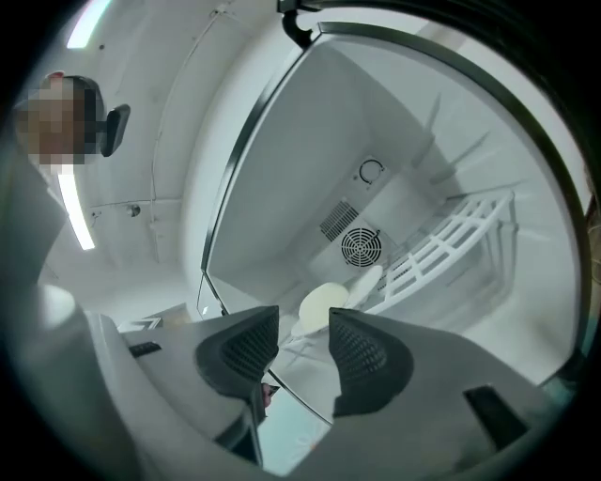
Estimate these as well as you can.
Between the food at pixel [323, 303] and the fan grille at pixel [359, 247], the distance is 0.146m.
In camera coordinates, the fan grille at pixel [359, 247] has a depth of 0.270m.
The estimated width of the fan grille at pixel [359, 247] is 0.081m.
